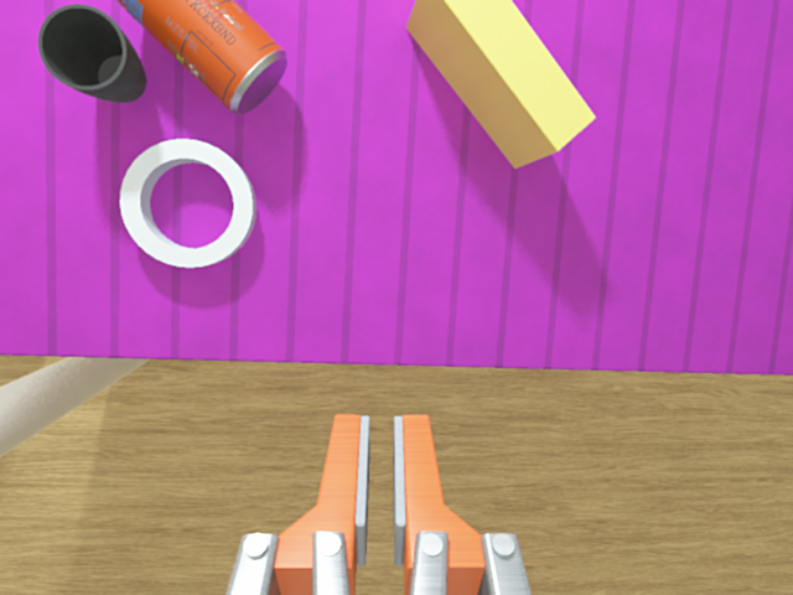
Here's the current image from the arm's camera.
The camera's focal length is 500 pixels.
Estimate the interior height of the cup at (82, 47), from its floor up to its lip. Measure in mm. ~66 mm
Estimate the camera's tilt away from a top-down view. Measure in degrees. ~10 degrees
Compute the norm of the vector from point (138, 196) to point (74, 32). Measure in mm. ~125 mm
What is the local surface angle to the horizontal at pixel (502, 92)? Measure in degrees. ~90 degrees
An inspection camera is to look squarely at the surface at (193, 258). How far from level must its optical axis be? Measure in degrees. ~90 degrees
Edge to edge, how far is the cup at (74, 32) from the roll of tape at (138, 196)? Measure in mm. ~41 mm
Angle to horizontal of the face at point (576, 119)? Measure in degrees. ~0 degrees
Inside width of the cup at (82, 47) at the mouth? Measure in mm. ~53 mm
